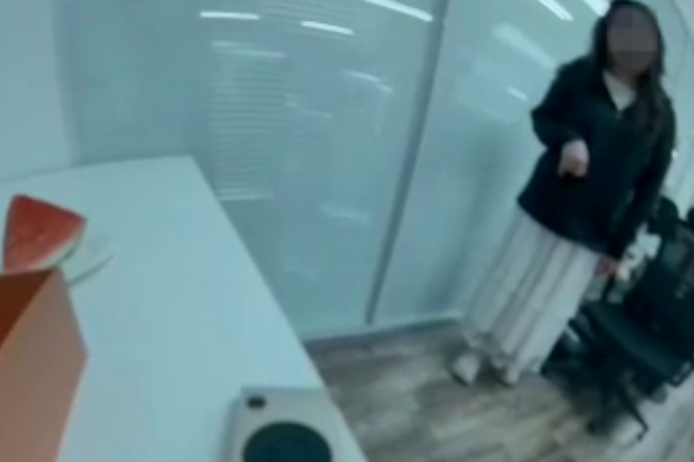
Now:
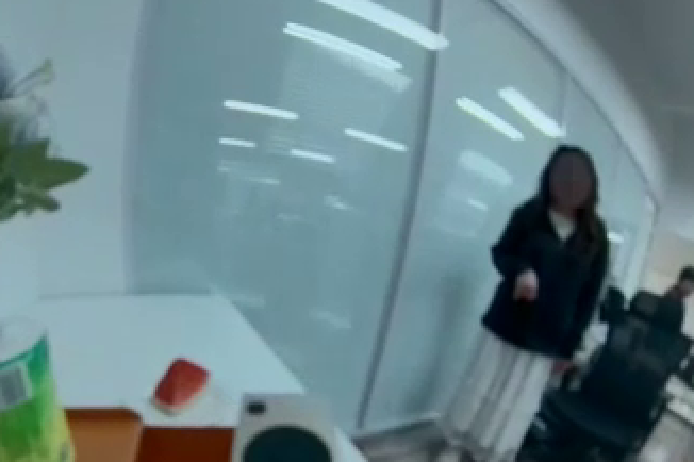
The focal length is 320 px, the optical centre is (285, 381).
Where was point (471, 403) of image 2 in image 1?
[497, 298]
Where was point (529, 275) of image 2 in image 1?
[577, 146]
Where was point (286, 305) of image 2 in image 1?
[270, 172]
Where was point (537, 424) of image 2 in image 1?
[569, 335]
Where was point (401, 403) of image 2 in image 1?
[417, 297]
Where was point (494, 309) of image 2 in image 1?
[533, 186]
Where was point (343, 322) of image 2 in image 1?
[346, 194]
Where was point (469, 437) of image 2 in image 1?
[491, 339]
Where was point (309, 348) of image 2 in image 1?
[303, 226]
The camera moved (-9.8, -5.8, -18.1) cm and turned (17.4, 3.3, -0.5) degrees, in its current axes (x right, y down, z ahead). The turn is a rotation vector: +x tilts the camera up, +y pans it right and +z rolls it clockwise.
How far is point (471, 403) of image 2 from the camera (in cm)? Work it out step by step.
In image 1: (497, 298)
Lens distortion: too large to triangulate
Depth ≈ 147.6 cm
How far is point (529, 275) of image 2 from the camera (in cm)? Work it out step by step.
In image 1: (577, 146)
Lens distortion: too large to triangulate
Depth ≈ 111.3 cm
